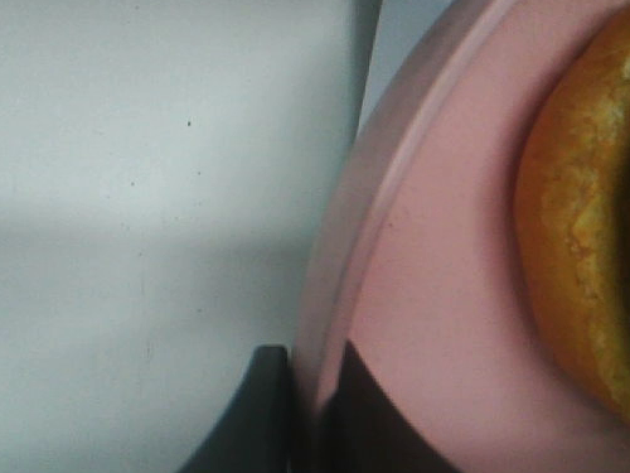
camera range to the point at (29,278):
16.9 centimetres.
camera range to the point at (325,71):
21.4 centimetres.
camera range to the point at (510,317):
13.7 centimetres.
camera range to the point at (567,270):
12.3 centimetres.
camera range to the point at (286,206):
21.4 centimetres.
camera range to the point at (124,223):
18.2 centimetres.
